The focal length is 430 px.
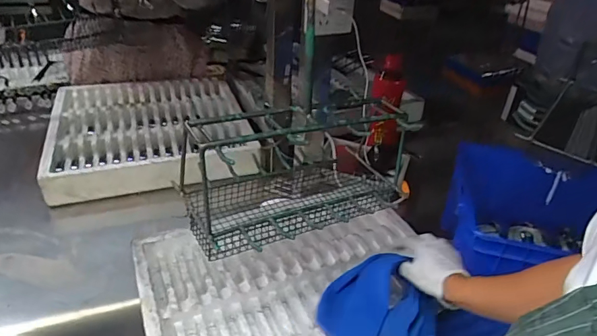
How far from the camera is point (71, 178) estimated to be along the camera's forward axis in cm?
100.6

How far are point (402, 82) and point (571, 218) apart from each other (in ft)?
1.770

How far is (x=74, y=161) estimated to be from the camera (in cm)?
108.8

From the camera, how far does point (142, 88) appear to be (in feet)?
4.507

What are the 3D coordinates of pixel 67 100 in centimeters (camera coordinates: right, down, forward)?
(-69.5, -20.4, 129.4)

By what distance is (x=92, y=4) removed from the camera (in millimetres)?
1233

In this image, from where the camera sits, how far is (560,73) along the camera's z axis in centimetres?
133.6

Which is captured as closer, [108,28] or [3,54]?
[108,28]

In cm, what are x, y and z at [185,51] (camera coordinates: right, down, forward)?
(-36.9, -38.0, 140.4)

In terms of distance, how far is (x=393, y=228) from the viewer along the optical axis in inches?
35.42

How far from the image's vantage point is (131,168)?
3.413ft

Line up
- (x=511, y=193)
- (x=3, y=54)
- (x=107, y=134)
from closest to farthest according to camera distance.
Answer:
(x=511, y=193) → (x=107, y=134) → (x=3, y=54)

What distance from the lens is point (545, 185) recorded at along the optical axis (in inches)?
38.85

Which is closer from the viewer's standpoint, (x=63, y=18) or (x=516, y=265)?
(x=516, y=265)

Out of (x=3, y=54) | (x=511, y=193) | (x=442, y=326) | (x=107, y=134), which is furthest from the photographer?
(x=3, y=54)

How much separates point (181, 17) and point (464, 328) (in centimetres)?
118.6

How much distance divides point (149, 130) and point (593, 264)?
1.117 metres

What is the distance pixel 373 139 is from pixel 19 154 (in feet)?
3.302

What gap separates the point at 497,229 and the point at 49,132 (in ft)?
3.815

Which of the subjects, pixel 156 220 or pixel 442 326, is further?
pixel 156 220

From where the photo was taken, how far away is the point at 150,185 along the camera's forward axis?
1078 mm

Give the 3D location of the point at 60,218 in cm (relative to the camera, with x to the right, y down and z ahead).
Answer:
(-55.5, 11.9, 100.3)

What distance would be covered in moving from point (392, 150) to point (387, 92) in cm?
15.7
